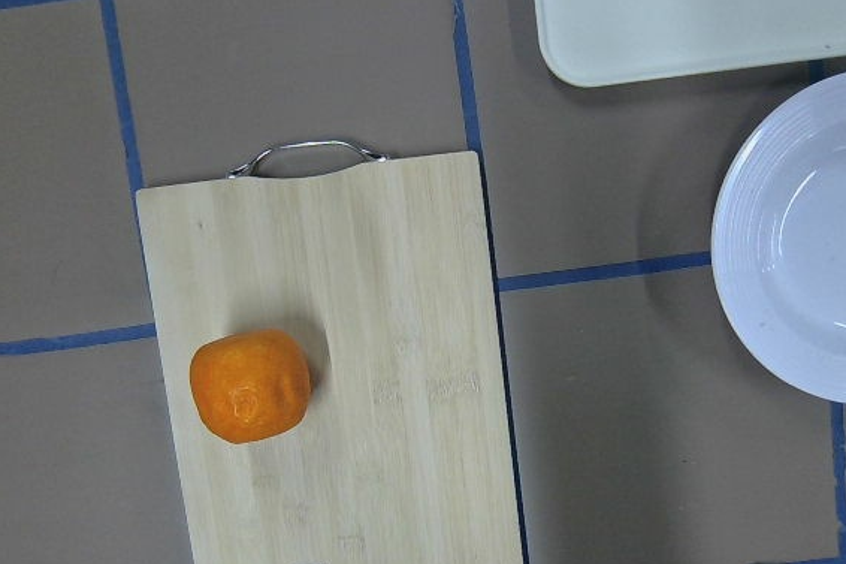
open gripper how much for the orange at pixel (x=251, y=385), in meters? It's about 0.073 meters across.
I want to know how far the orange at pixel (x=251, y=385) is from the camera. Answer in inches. The depth is 17.0 inches.
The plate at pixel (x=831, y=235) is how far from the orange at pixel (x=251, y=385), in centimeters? I'd say 40.6 centimeters.
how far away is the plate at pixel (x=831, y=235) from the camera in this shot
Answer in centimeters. Roughly 48.5 centimeters from the viewpoint.
